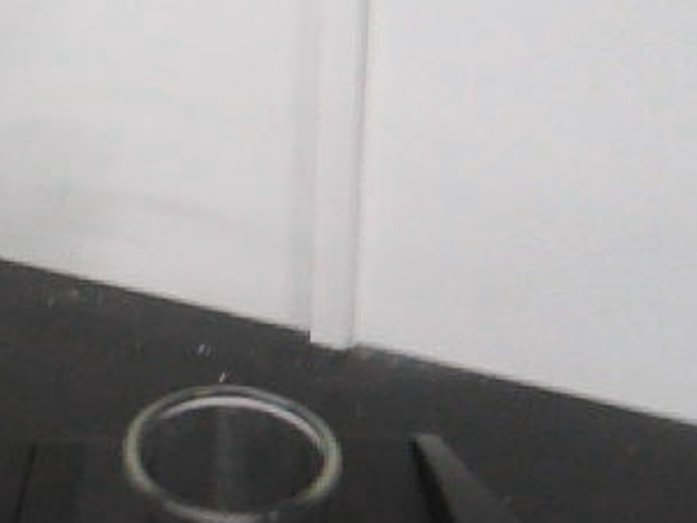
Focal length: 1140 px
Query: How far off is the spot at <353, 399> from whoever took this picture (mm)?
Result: 691 mm
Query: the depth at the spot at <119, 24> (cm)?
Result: 74.8 cm
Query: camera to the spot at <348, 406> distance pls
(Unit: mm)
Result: 682 mm
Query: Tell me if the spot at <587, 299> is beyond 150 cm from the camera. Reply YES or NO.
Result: NO
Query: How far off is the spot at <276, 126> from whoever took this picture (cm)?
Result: 72.7 cm
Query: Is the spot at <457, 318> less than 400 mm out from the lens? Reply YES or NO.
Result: NO
